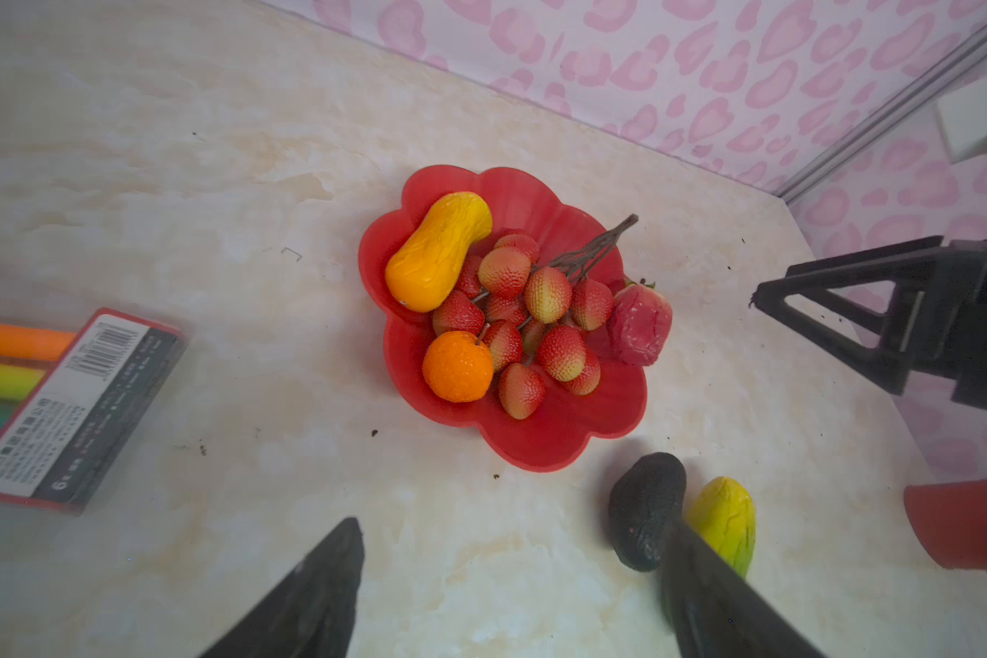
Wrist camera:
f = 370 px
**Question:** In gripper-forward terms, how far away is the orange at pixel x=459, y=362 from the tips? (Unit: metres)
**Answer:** 0.15 metres

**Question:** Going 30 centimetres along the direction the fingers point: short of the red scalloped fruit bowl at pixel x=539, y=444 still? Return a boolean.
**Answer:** false

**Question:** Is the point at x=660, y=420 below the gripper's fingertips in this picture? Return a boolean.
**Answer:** false

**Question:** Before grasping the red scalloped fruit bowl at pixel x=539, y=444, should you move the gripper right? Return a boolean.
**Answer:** true

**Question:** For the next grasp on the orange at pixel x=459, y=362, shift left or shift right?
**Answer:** left

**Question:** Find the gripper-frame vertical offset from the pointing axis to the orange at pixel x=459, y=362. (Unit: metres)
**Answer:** 0.04 metres down

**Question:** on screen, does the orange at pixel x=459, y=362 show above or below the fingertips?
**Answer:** above

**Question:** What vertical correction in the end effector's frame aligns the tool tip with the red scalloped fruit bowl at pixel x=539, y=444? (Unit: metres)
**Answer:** 0.10 metres down

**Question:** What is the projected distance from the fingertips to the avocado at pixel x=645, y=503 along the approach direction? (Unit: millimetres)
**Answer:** 120 millimetres

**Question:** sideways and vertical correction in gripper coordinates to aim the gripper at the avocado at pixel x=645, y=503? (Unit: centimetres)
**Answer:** 10 centimetres right, 13 centimetres down

